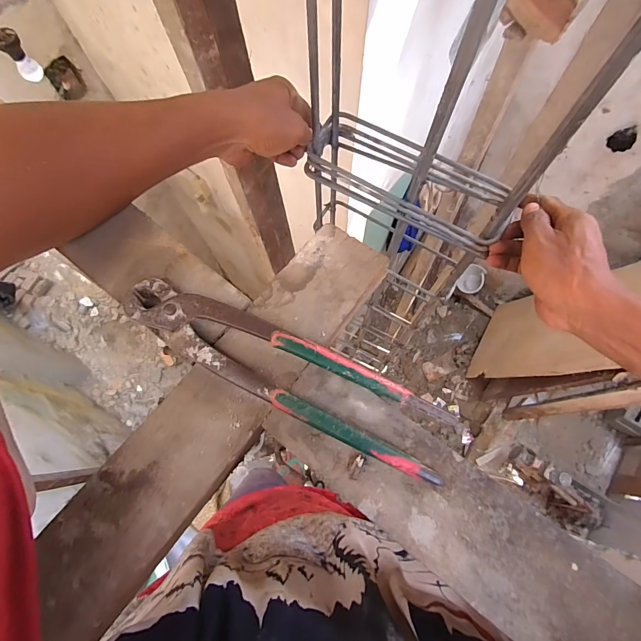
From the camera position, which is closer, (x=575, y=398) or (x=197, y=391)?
(x=197, y=391)

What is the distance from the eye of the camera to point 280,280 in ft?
0.829

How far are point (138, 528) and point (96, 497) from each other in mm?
30

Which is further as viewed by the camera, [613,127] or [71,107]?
[613,127]

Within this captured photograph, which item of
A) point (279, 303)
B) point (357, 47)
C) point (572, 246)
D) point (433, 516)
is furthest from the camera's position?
point (357, 47)

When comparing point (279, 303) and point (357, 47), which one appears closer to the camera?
point (279, 303)

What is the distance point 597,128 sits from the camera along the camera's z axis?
176.3 cm

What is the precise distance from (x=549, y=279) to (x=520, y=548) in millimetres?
211

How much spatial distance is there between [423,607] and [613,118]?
2.311 meters

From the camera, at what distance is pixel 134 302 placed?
8.66 inches

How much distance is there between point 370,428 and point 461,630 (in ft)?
0.419

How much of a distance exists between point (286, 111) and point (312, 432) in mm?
285

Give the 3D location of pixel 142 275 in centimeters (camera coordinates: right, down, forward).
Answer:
(-12.4, -3.1, 24.5)

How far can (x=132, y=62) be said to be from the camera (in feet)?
4.252

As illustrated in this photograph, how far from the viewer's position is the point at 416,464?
195 mm

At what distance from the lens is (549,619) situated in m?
0.172

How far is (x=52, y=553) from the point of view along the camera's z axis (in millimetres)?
187

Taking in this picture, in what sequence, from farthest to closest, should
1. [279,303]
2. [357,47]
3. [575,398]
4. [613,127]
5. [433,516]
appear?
[575,398], [613,127], [357,47], [279,303], [433,516]

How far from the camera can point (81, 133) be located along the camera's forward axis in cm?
20.5

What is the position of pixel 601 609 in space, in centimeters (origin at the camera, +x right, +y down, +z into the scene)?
(13.8, 14.2, 17.2)

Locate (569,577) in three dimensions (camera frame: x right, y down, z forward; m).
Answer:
(0.127, 0.131, 0.178)

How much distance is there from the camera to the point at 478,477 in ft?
0.650

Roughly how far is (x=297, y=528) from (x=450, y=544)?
0.199 meters
